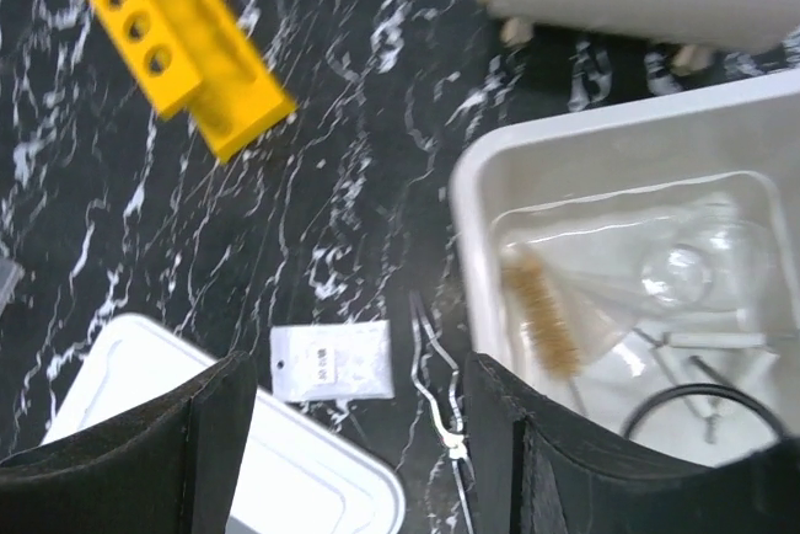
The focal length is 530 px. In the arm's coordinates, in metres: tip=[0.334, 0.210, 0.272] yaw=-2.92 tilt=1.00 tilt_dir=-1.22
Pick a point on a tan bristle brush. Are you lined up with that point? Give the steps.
Tan bristle brush: at (526, 282)
Spot straight below the gripper: (440, 363)
Offset right in the picture ≈ 0.064 m
Offset up in the picture ≈ 0.058 m
Picture right, in the arm's axes = (cos(yaw), sin(yaw)) = (cos(-2.92), sin(-2.92)) = (-0.976, -0.220)
Picture up, in the arm's axes = (-sin(yaw), cos(yaw)) = (0.220, -0.976)
Move = offset right × picture right + offset up × picture up = 0.064 × (-0.976, -0.220) + 0.058 × (0.220, -0.976) = (-0.050, -0.071) m
New position = tip + move = (0.334, 0.210) + (-0.050, -0.071) = (0.284, 0.139) m
Distance to move = √((-0.050)² + (-0.071)²) = 0.087 m
Lined up (within 0.02 m)? 0.087 ≥ 0.02, so no
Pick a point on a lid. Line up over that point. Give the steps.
Lid: at (320, 497)
Spot straight below the gripper: (440, 363)
Offset right in the picture ≈ -0.091 m
Offset up in the picture ≈ -0.098 m
Picture right, in the arm's axes = (cos(yaw), sin(yaw)) = (cos(-2.92), sin(-2.92)) = (-0.976, -0.220)
Picture up, in the arm's axes = (-sin(yaw), cos(yaw)) = (0.220, -0.976)
Move = offset right × picture right + offset up × picture up = -0.091 × (-0.976, -0.220) + (-0.098) × (0.220, -0.976) = (0.067, 0.116) m
New position = tip + move = (0.334, 0.210) + (0.067, 0.116) = (0.401, 0.326) m
Distance to move = √(0.067² + 0.116²) = 0.134 m
Lined up before moving (within 0.02 m)? 0.134 ≥ 0.02, so no
